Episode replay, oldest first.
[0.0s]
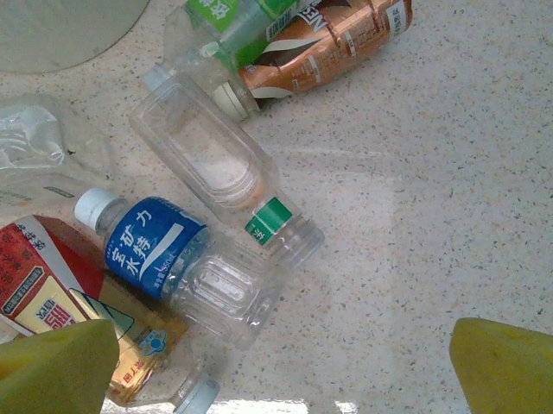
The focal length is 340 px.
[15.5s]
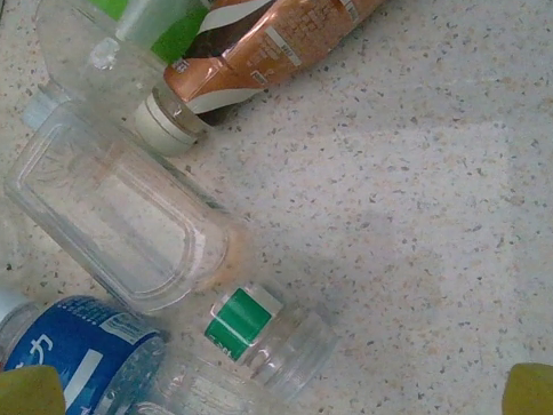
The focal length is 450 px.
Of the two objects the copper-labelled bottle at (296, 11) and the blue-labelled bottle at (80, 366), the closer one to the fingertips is the blue-labelled bottle.
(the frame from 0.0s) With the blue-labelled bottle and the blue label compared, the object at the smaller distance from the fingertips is the blue-labelled bottle.
